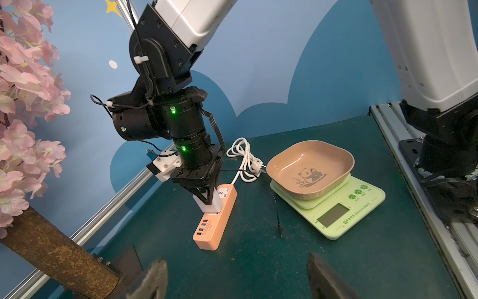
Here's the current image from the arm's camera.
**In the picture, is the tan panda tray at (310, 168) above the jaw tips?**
Yes.

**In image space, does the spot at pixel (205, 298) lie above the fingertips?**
No.

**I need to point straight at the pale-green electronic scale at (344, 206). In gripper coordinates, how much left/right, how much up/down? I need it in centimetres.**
The sideways and vertical offset from the gripper's axis to the pale-green electronic scale at (344, 206) is 18.7 cm right and 10.7 cm down.

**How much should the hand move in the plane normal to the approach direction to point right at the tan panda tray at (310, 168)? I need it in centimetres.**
Aligning the claw with the tan panda tray at (310, 168) in the gripper frame takes 16.1 cm right and 8.5 cm down.

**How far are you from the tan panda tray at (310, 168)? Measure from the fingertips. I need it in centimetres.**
My estimate: 31.2 cm.

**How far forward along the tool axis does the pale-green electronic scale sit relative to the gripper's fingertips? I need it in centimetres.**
16.3 cm or so.

